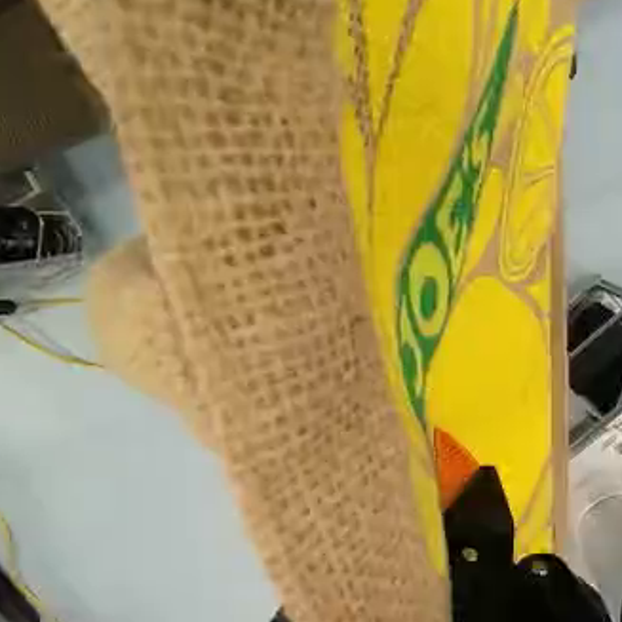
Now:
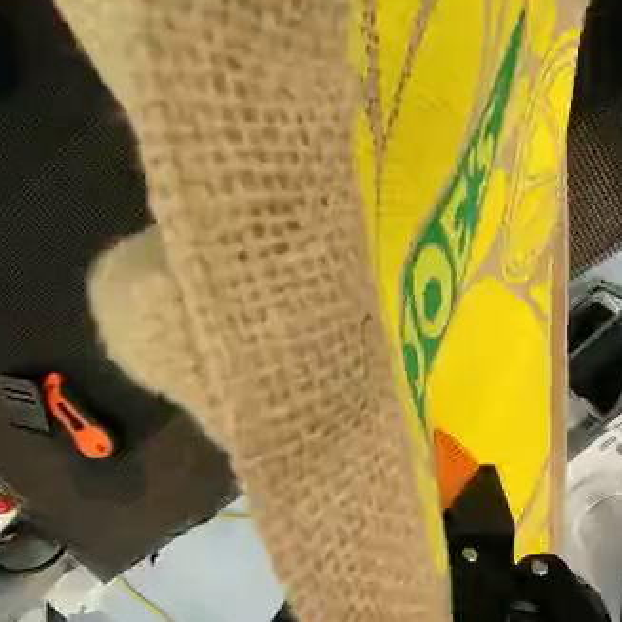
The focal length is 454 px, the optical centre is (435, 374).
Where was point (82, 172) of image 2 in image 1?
out of view
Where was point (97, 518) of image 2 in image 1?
out of view
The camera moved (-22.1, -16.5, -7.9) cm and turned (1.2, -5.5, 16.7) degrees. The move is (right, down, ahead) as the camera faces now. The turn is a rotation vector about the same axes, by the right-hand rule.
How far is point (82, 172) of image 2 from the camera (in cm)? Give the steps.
Match in image 1: out of view, so can't triangulate
Depth by eye ≈ 40.9 cm
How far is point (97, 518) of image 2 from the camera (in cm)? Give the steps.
Match in image 1: out of view, so can't triangulate
Depth by eye ≈ 54.8 cm
